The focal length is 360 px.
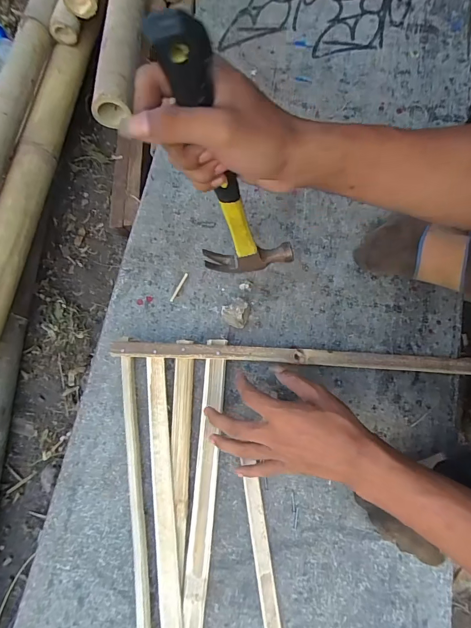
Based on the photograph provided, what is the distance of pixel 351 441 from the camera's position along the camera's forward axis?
0.323 meters

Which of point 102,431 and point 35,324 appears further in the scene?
point 35,324

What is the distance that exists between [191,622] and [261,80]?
0.701m

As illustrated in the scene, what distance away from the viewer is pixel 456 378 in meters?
0.449

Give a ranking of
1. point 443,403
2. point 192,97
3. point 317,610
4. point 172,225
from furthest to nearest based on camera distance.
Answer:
point 172,225
point 443,403
point 317,610
point 192,97

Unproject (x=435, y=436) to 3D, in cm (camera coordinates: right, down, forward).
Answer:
(23.7, 14.5, 43.1)

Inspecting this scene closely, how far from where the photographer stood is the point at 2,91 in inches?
25.14

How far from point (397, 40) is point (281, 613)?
79.5 centimetres

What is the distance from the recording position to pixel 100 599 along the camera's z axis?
15.19 inches

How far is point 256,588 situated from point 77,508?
0.214 meters

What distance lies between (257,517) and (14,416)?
20.66 inches

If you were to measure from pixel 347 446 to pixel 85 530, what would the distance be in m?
0.304

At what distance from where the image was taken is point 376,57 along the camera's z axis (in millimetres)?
565

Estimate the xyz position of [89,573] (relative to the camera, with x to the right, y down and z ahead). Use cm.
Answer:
(-15.7, 27.9, 39.2)

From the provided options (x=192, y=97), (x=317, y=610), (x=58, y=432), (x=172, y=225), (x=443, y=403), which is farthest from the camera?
(x=58, y=432)

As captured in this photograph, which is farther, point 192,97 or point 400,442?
point 400,442

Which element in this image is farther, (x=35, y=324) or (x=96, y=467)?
(x=35, y=324)

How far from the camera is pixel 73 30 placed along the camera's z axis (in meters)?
0.718

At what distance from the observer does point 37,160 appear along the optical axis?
2.201 ft

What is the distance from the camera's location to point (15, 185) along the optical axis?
0.645m

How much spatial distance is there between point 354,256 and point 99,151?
673 millimetres

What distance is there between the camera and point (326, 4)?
593mm

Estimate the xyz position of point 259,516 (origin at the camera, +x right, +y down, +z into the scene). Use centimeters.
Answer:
(2.7, 22.6, 40.5)
